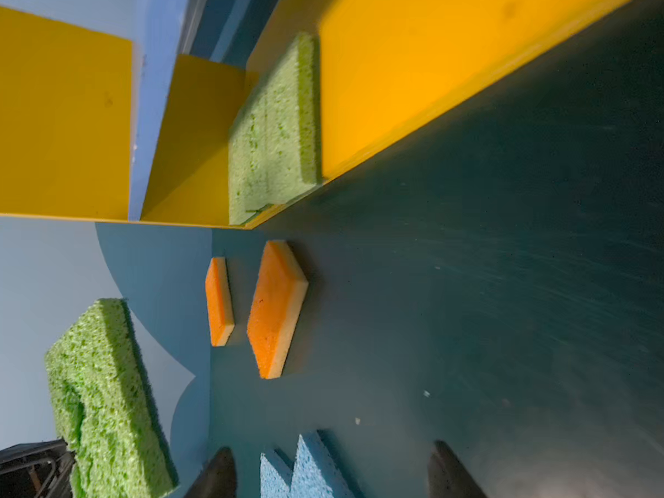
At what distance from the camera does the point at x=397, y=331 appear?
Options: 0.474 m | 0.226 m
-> 0.226 m
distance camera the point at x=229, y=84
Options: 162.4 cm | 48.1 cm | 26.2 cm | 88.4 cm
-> 48.1 cm
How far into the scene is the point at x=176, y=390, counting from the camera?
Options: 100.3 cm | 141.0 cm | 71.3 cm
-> 71.3 cm
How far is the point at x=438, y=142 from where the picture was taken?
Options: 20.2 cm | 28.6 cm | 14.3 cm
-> 20.2 cm
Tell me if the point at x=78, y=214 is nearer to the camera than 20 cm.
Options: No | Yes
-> No
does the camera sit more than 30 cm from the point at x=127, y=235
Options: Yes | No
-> Yes
